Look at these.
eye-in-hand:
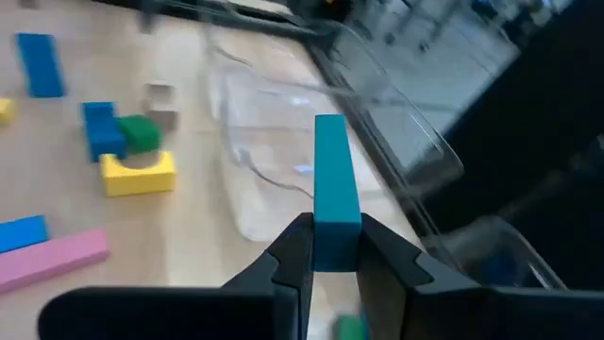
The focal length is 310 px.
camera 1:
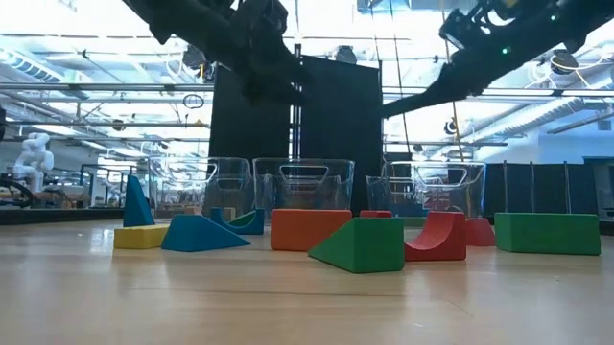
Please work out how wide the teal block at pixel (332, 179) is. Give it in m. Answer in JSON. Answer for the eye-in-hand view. {"answer_m": 0.014}
